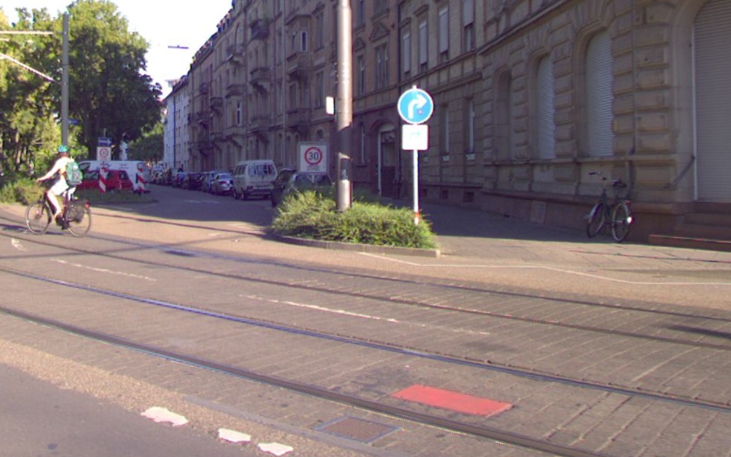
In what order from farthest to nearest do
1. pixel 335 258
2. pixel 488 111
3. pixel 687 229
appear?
pixel 488 111 > pixel 687 229 > pixel 335 258

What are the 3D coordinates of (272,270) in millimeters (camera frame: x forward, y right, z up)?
(11667, -1327, -582)

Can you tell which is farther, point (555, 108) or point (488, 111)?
point (488, 111)

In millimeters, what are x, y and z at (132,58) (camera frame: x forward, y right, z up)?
(54206, -16079, 11425)

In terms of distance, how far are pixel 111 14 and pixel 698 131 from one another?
200ft

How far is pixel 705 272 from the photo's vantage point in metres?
12.5

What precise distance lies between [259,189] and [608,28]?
25539mm

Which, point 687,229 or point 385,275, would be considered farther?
point 687,229

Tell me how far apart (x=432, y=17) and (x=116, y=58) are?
24626 mm

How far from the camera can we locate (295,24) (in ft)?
172

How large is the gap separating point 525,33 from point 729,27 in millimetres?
8059

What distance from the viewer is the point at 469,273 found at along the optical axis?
1178cm

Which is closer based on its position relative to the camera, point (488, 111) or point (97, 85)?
point (488, 111)

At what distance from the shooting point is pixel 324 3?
48.9 metres

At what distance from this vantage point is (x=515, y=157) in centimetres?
2532

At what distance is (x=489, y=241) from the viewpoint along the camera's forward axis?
1642cm

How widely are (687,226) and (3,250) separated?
1140 centimetres

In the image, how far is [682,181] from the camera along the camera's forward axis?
1492 cm

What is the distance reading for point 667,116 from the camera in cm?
1490

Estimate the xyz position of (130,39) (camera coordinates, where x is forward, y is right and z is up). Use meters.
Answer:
(62.77, -18.88, 14.85)

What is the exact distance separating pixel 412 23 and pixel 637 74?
20832 mm

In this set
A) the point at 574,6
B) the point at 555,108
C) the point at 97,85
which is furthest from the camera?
the point at 97,85

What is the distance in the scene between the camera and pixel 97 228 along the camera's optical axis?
61.7 ft
